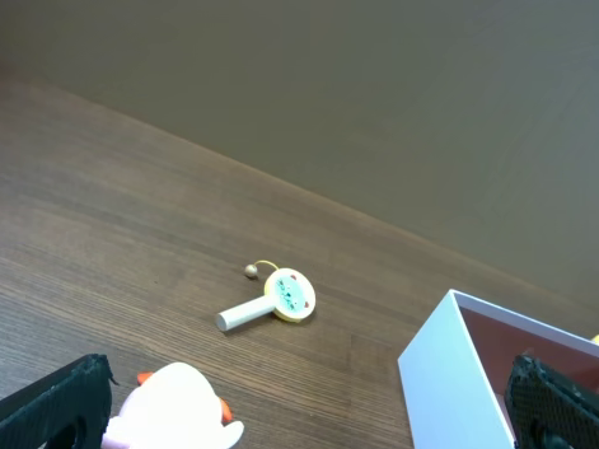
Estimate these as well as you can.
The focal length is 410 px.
Prompt: Fingertips to the pink toy: how far? A rough figure will do.
Response: approx. 15 centimeters

